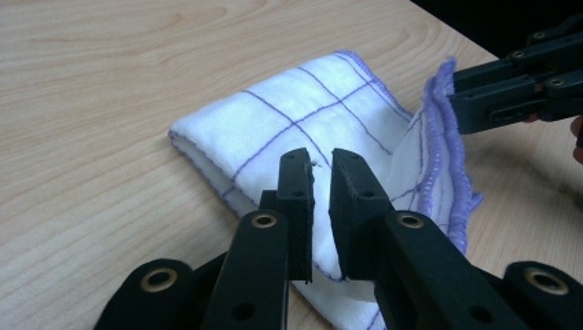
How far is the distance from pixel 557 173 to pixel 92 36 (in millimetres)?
364

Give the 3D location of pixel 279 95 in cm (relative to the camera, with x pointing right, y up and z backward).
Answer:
(-0.7, 3.9, -16.6)

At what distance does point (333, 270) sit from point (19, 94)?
0.18m

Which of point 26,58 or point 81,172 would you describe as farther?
point 26,58

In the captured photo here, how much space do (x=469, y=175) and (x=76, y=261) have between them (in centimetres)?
23.4

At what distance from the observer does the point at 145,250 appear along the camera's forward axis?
0.12 m

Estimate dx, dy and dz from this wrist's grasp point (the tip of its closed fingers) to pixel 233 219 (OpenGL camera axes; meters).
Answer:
(-0.038, -0.018, -0.029)

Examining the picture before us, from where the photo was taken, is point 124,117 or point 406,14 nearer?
point 124,117

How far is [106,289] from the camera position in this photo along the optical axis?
0.366 ft

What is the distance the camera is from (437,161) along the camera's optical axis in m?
0.12

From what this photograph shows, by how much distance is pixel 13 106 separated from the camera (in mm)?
146

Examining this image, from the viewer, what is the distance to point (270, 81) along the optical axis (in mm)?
174

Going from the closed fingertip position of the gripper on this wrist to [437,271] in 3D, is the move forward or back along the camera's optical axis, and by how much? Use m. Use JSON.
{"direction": "back", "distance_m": 0.061}

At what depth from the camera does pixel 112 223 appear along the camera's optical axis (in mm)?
126

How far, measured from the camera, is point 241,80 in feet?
0.67

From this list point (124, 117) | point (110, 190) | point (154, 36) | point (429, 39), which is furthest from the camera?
point (429, 39)

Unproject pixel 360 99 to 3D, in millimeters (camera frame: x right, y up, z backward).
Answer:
(44, 42, -191)

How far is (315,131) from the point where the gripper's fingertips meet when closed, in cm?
5.0

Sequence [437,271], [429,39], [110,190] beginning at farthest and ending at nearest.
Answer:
[429,39], [110,190], [437,271]

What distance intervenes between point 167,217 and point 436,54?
31.9cm

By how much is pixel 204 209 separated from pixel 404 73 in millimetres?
226

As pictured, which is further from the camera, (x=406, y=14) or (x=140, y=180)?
(x=406, y=14)

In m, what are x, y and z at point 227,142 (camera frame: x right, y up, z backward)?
(-0.030, 0.011, -0.139)

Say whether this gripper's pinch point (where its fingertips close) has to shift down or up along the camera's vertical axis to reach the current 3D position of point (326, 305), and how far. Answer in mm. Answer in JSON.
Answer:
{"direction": "down", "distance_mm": 49}

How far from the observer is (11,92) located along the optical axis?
0.15 m

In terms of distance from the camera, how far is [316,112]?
0.17 metres

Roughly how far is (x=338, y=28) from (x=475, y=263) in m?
0.24
